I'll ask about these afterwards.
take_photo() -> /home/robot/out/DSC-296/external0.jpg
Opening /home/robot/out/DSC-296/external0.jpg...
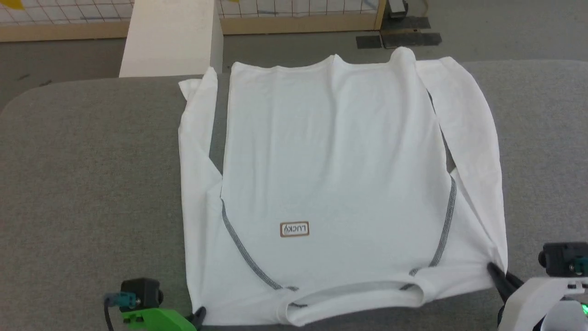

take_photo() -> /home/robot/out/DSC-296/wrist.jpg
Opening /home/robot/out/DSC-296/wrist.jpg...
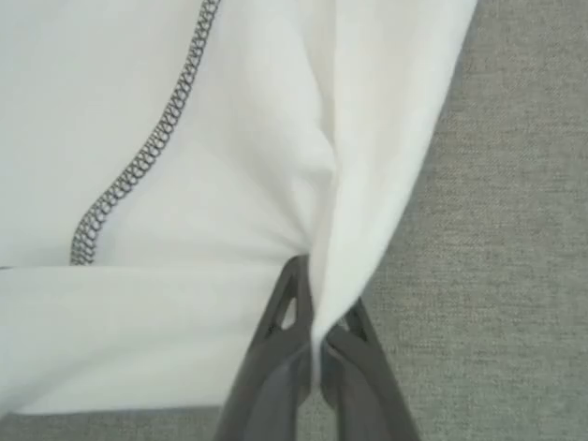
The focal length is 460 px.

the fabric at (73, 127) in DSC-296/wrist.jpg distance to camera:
18.1cm
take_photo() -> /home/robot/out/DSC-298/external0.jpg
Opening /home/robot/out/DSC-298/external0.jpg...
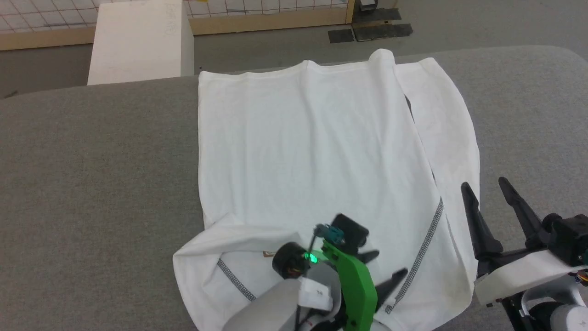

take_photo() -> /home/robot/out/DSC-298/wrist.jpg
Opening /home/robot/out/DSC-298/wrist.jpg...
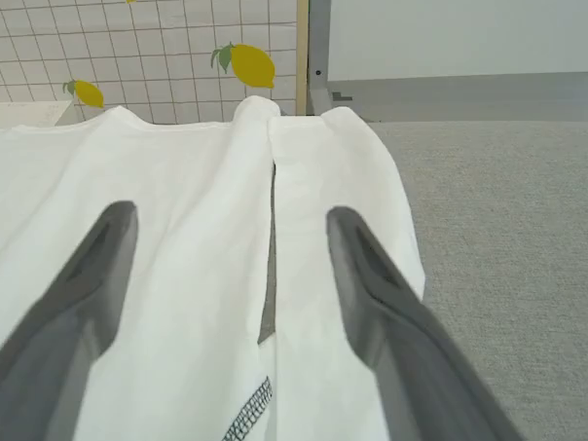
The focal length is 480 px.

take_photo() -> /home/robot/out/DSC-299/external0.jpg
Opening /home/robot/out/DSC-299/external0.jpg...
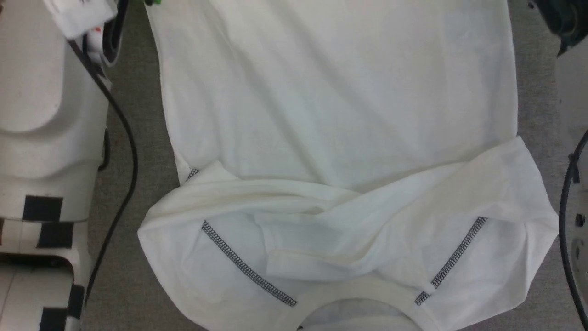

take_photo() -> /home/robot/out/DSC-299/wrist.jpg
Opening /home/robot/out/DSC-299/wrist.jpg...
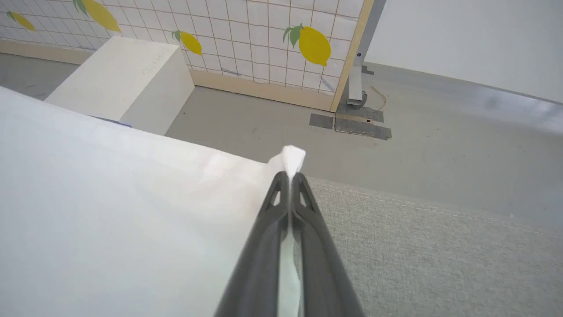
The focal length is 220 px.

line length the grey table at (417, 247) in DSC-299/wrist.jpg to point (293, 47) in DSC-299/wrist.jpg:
52.5cm
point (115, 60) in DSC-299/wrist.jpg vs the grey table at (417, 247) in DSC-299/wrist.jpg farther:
point (115, 60) in DSC-299/wrist.jpg
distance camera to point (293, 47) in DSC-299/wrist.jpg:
53.8cm
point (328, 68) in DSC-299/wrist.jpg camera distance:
56.4cm
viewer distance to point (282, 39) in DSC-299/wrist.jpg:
52.7cm
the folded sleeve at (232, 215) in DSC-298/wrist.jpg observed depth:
31.0cm
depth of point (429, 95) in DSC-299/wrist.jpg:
75.0cm
